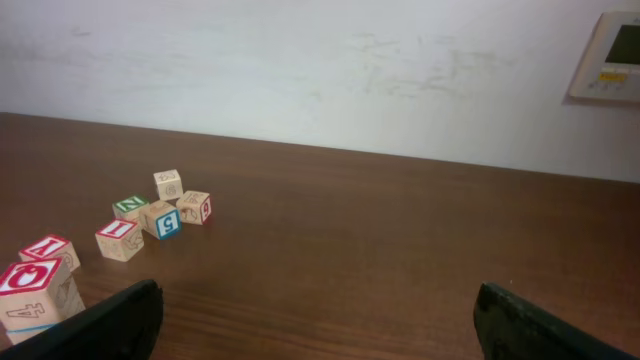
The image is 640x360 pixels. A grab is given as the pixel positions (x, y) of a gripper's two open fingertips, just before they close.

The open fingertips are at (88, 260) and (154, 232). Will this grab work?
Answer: No

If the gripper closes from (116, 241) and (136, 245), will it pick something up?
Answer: No

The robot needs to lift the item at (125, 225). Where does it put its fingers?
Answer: [[95, 243], [138, 258]]

